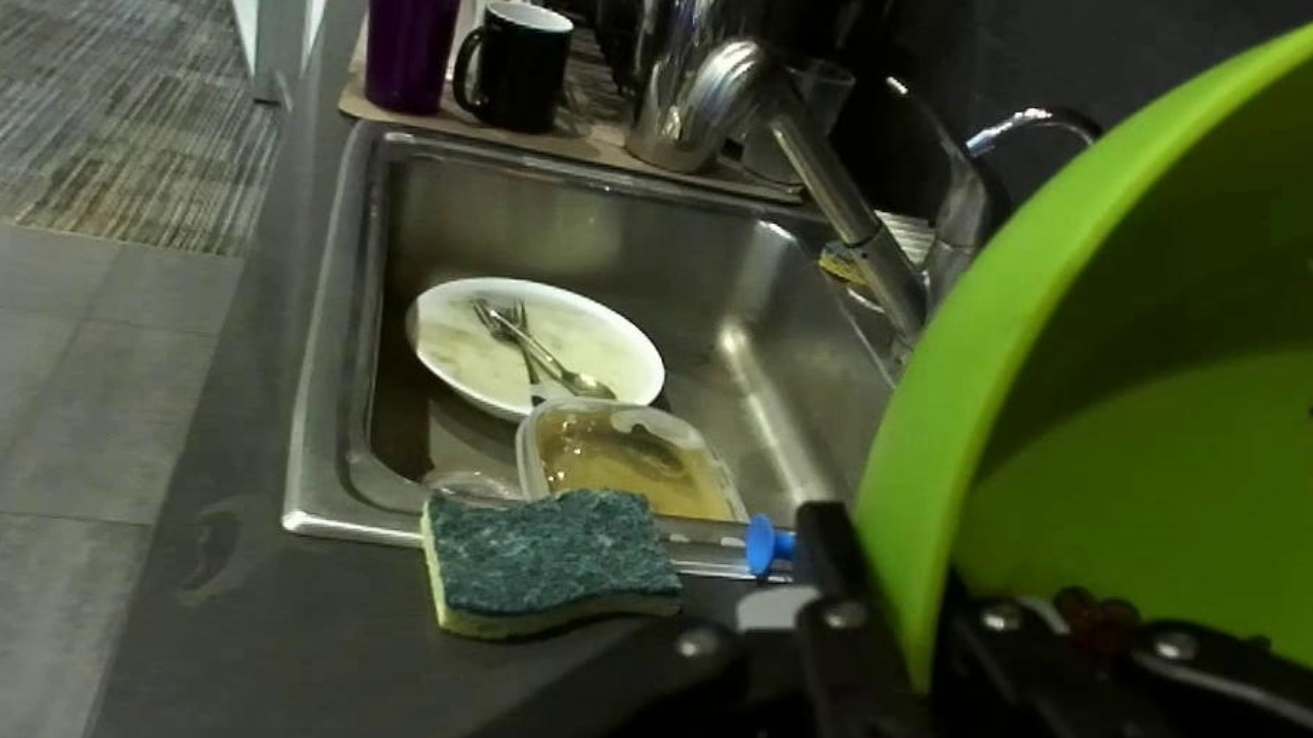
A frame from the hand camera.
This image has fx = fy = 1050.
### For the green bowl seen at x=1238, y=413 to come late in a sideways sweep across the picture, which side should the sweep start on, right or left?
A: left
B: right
A

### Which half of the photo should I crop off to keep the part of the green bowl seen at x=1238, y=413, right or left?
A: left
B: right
A

